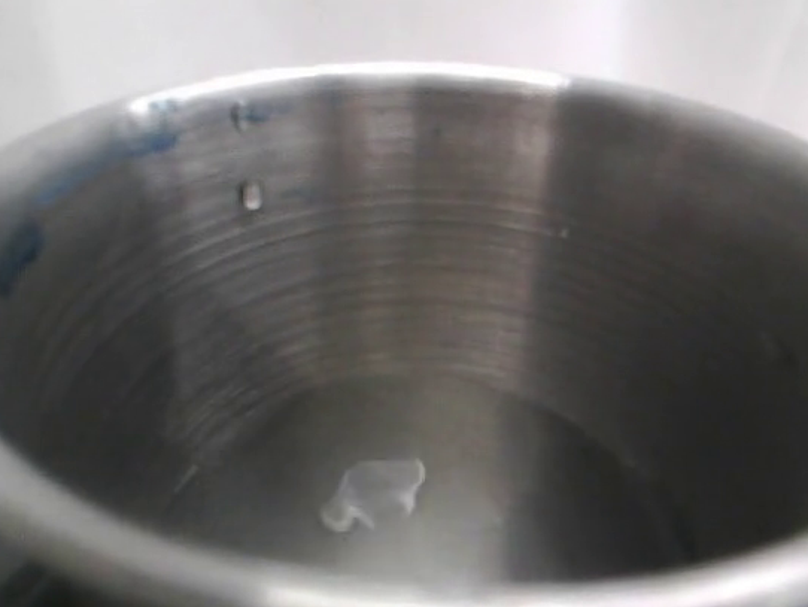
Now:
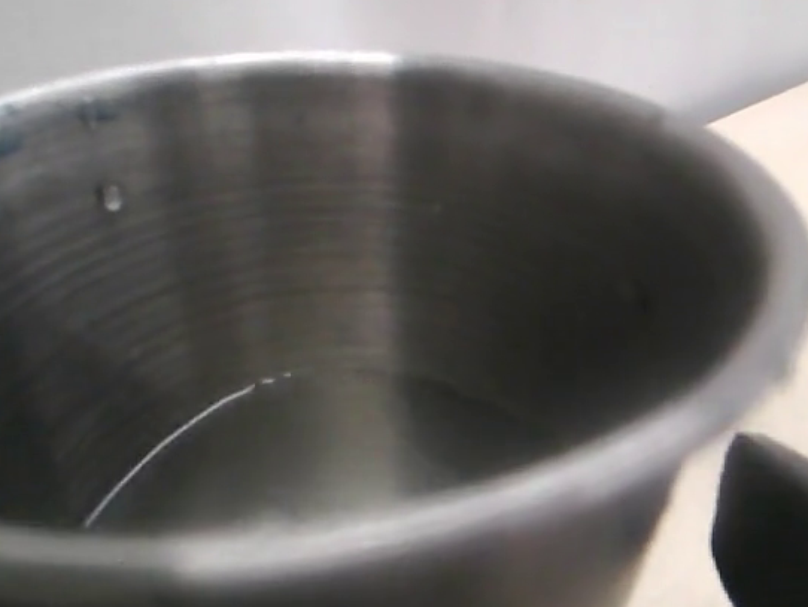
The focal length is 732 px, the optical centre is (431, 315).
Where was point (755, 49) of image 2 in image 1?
out of view
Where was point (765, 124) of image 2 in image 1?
out of view
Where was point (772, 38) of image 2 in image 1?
out of view
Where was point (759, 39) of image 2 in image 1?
out of view
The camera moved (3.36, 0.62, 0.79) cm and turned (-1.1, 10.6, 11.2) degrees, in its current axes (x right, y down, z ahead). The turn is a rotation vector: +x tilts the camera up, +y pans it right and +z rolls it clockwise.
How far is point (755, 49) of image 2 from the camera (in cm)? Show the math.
Same point in image 1: out of view, so can't triangulate
Depth ~ 44.4 cm
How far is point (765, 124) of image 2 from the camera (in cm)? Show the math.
Same point in image 1: out of view, so can't triangulate
Depth ~ 43.0 cm
